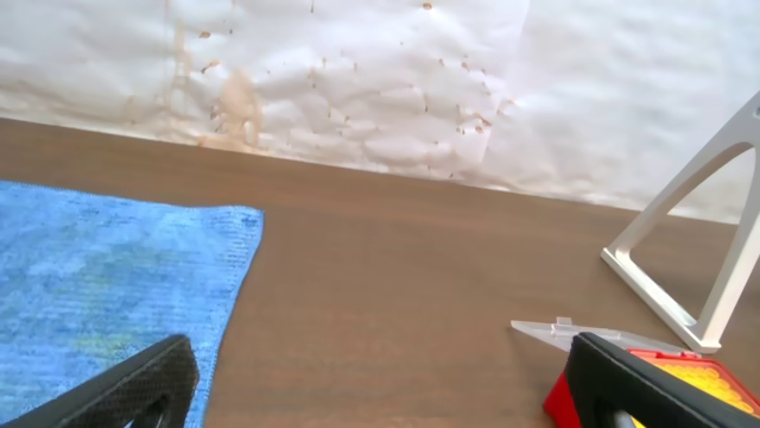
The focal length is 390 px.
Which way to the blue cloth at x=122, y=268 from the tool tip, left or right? left
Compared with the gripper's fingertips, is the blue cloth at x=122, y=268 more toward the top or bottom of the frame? top
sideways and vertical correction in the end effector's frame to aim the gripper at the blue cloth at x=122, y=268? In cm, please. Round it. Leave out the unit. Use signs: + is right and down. (-23, 12)
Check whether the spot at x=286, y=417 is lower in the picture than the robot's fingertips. yes
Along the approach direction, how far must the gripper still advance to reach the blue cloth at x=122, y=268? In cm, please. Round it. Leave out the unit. 19
